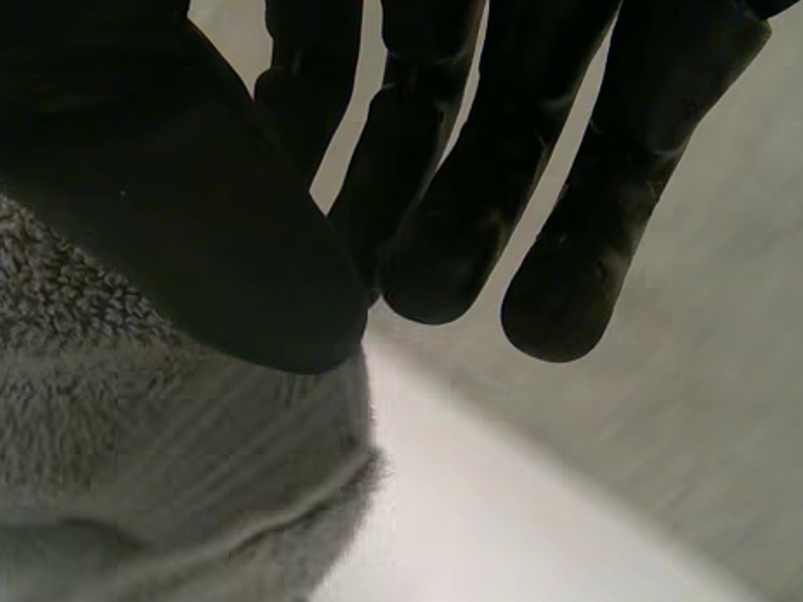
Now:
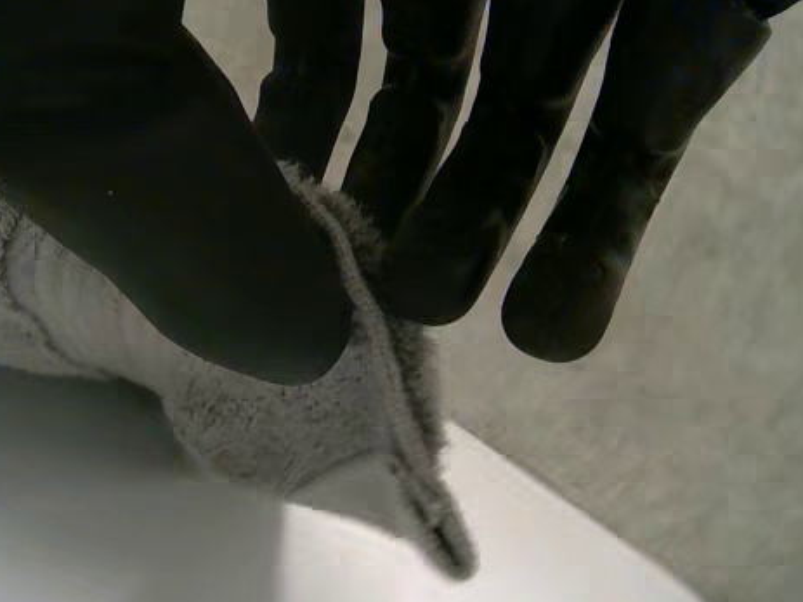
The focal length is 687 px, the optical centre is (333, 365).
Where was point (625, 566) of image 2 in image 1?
[686, 569]
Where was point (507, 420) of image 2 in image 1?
[556, 422]
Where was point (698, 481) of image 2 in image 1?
[758, 480]
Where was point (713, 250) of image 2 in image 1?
[767, 241]
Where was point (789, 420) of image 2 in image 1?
out of view
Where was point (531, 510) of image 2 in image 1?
[586, 513]
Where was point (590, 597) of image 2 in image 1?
[654, 601]
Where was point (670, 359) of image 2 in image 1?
[725, 355]
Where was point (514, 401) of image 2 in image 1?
[563, 402]
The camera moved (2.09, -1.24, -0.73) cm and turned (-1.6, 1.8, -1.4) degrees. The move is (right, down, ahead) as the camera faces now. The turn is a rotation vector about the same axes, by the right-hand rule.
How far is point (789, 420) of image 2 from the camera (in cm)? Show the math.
Same point in image 1: out of view, so can't triangulate
Depth by eye ≈ 57.3 cm
